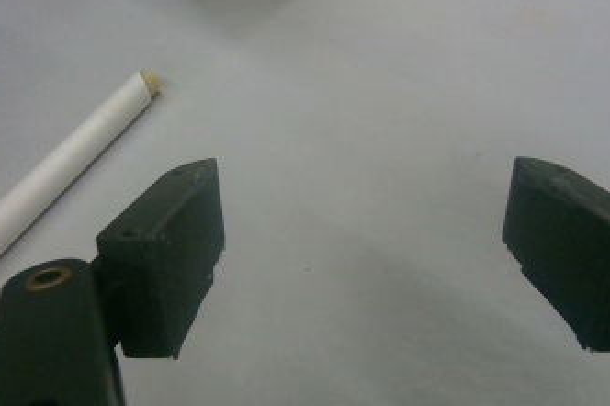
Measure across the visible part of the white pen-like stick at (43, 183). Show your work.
Real size ≈ 1.2 cm
Edge pixels: (31, 172), (56, 196)
Size in the image = sqrt((56 - 31)^2 + (196 - 172)^2) = 35 px
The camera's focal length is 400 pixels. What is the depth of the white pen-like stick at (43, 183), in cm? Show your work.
Depth = focal length * real size / size in the image = 400 * 1.2 / 35 = 13.7 cm
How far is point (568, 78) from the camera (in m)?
0.184
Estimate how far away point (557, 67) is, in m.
0.187
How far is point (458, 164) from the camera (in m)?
0.161
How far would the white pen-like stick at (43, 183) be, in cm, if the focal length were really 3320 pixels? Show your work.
Depth = focal length * real size / size in the image = 3320 * 1.2 / 35 = 113.8 cm
